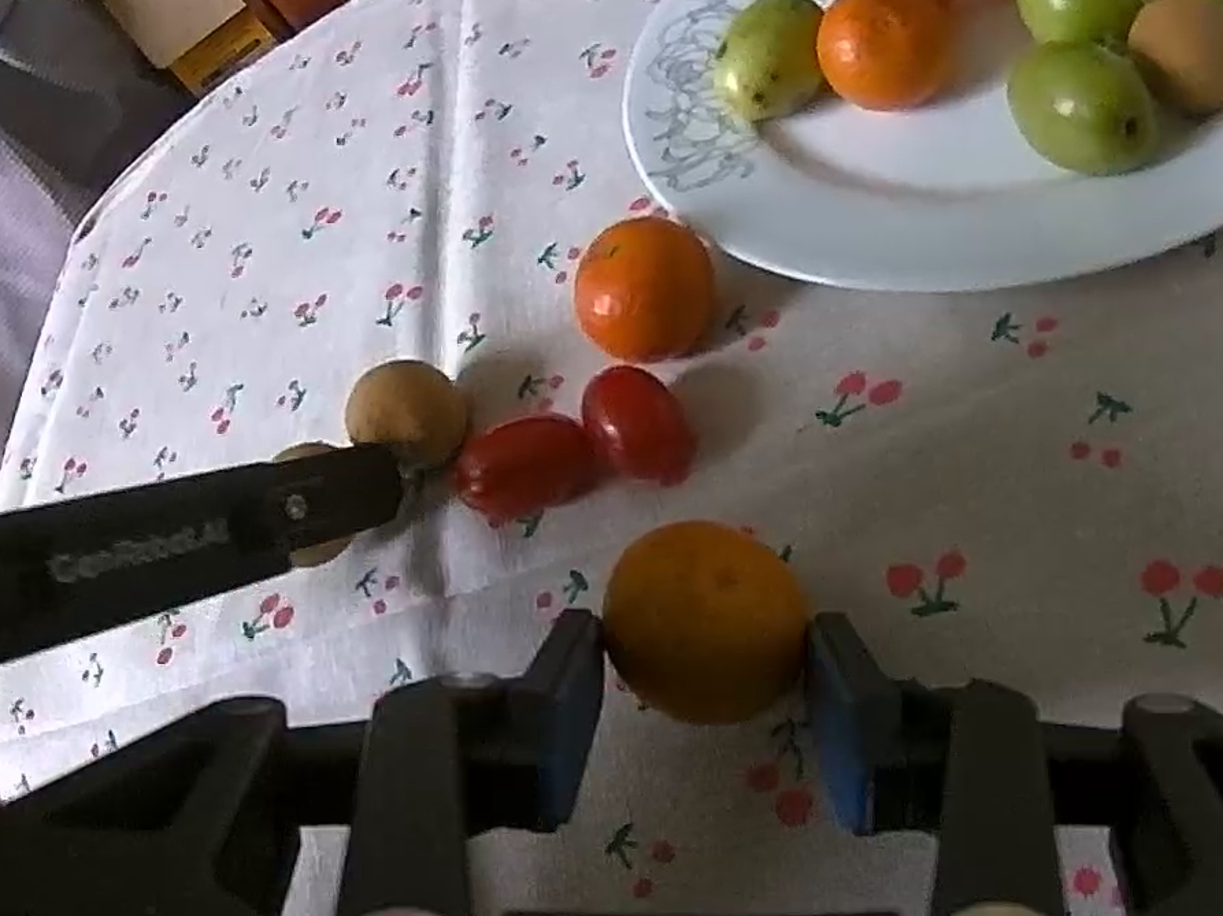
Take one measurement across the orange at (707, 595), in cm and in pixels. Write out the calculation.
Actual size ≈ 2.7 cm
Edge pixels: (690, 722), (718, 524)
Size in the image = sqrt((718 - 690)^2 + (722 - 524)^2) = 200 px
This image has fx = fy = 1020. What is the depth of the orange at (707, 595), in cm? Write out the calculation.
Distance = focal length * actual size / size in the image = 1020 * 2.7 / 200 = 13.8 cm
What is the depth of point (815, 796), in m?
0.157
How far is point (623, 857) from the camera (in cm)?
16.4
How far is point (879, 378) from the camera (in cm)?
19.9
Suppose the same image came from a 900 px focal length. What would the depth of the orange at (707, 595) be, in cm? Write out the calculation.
Distance = focal length * actual size / size in the image = 900 * 2.7 / 200 = 12.2 cm
